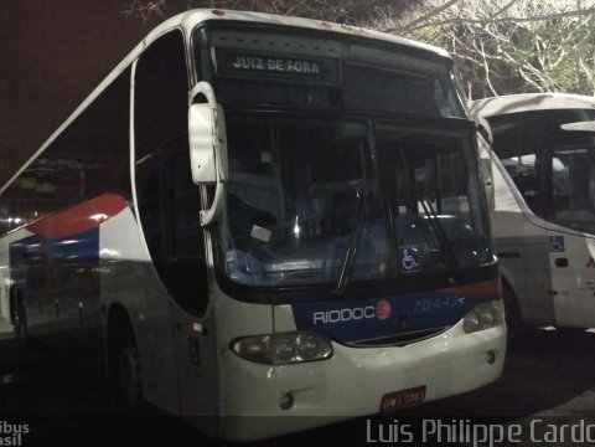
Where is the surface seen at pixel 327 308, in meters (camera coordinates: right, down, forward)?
(0.20, 0.55, 3.88)

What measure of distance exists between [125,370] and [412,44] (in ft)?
12.8

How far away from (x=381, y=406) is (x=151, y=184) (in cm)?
242

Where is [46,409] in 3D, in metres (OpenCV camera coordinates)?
(-2.50, 1.85, 6.17)

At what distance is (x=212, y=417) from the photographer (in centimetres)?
384

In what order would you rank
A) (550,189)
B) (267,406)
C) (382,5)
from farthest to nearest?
(382,5) → (550,189) → (267,406)

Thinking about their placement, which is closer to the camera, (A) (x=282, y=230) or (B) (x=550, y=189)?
(A) (x=282, y=230)

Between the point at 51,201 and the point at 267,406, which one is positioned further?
the point at 51,201

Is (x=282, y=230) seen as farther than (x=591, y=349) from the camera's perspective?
No

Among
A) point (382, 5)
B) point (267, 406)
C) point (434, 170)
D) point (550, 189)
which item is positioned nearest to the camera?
point (267, 406)

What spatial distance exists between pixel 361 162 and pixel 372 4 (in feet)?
36.1

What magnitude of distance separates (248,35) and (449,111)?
1735 mm

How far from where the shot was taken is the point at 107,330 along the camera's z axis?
5.87 m

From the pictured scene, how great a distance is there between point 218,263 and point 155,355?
1.46 metres

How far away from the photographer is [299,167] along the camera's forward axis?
13.3 feet

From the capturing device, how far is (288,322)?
378cm

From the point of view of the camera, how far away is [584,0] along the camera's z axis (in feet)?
47.4

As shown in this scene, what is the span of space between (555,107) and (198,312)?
5249 mm

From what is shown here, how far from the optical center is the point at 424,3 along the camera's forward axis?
15.5 m

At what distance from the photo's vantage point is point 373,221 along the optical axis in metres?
4.12

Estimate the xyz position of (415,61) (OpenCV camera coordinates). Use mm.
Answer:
(964, -1318, 4843)

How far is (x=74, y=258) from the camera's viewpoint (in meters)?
6.83

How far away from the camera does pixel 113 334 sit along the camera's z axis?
19.2 ft
